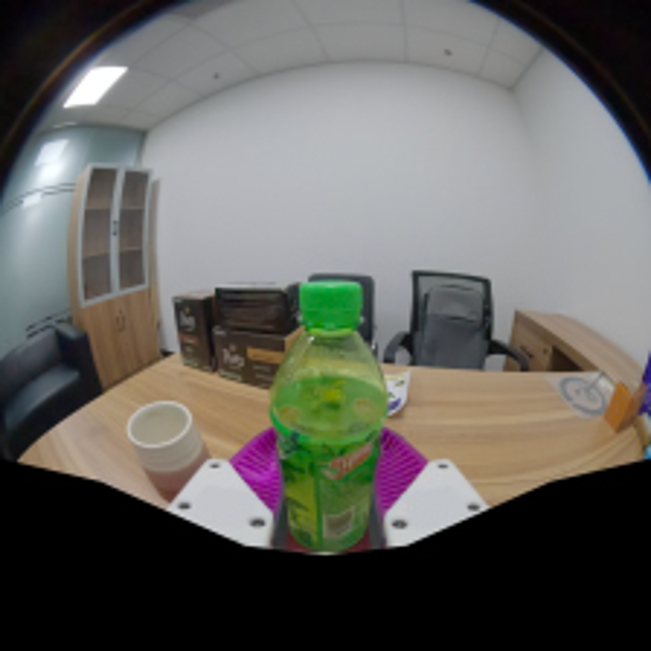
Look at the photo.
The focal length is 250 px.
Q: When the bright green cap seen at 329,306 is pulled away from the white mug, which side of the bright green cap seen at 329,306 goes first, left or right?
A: right
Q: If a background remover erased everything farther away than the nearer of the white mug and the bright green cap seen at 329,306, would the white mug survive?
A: no
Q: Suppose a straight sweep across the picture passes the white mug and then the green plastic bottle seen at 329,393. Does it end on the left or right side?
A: right
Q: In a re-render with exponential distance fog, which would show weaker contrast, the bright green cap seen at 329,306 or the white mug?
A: the white mug
